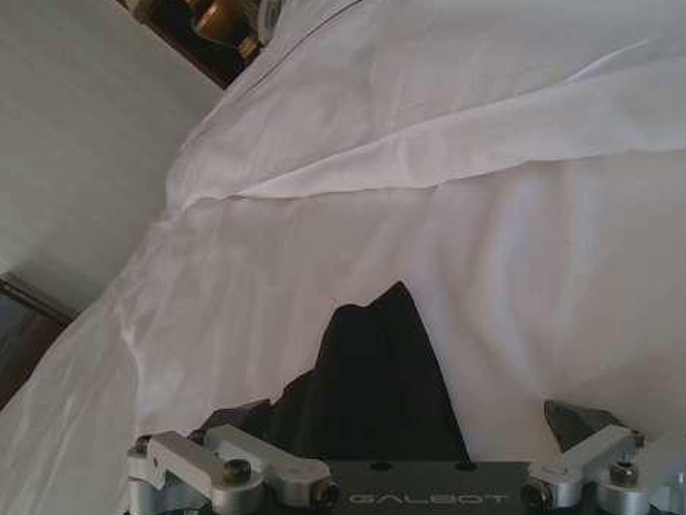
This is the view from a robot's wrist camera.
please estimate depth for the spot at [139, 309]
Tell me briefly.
Along the camera's viewing axis, the spot at [139, 309] is 817 mm out.
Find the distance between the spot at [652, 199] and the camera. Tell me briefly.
The spot at [652, 199] sits 189 mm from the camera.
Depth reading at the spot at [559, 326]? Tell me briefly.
The spot at [559, 326] lies at roughly 193 mm from the camera.
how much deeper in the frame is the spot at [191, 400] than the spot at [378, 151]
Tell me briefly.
The range offset of the spot at [191, 400] beyond the spot at [378, 151] is 67 mm.
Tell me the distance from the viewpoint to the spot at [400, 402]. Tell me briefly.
The distance between the lens and the spot at [400, 402] is 232 mm.
